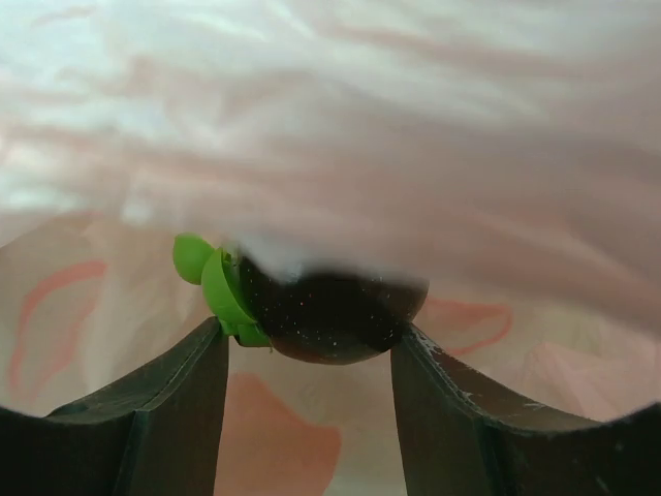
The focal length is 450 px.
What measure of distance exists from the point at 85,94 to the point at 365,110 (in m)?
0.136

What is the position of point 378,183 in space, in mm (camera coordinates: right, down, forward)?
(22, -30, 212)

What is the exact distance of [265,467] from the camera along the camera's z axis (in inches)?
7.44

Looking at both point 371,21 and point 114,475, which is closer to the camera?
point 114,475

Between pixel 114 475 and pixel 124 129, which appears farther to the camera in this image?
pixel 124 129

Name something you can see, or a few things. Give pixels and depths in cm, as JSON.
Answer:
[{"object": "dark plum", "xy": [337, 310], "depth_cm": 11.1}]

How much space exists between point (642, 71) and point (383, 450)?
225mm

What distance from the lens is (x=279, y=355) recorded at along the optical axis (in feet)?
0.650

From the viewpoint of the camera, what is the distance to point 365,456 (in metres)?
0.193

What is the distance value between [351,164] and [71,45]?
0.486 ft

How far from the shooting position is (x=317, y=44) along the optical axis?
217mm

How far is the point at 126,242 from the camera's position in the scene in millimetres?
206

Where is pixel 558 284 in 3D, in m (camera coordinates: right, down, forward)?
(0.108, 0.017, 0.214)

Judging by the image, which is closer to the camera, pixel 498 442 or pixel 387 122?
pixel 498 442

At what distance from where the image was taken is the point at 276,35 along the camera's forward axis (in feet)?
0.713

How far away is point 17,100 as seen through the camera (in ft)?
0.694

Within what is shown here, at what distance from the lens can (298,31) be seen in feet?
0.716
